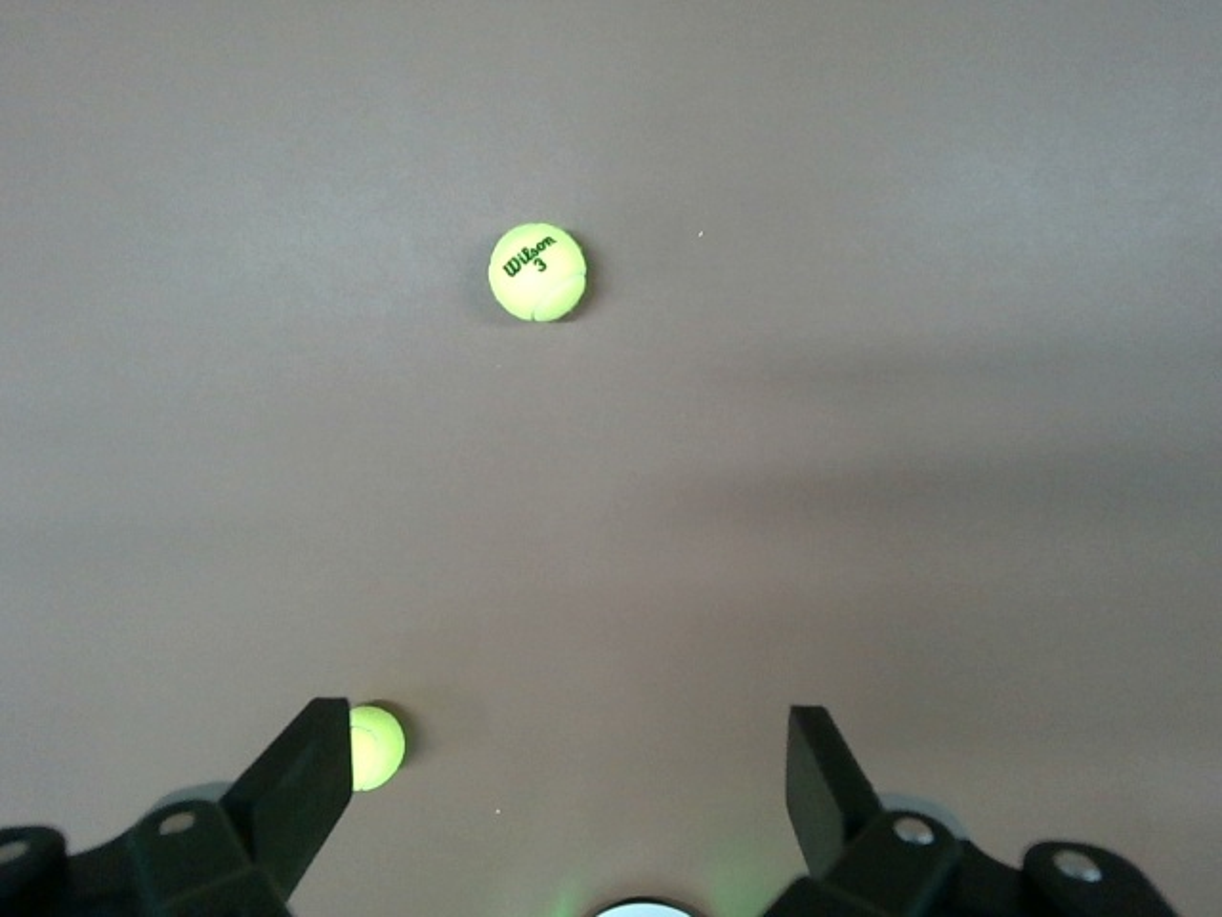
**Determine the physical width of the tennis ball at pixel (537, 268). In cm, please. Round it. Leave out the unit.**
7

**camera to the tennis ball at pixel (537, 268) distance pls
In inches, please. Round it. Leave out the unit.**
20

